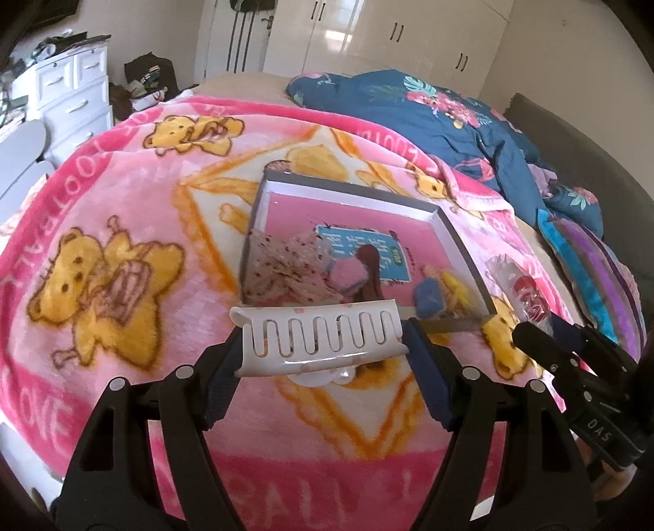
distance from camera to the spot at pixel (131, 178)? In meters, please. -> ~0.298 meters
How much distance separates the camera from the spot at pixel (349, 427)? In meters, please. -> ~0.178 meters
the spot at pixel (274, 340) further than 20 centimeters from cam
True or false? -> false
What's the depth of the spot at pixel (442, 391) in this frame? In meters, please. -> ~0.069 meters
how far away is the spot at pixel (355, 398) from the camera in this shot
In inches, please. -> ~7.8 inches
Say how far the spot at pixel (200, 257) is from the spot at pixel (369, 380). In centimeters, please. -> ~21.8 centimeters
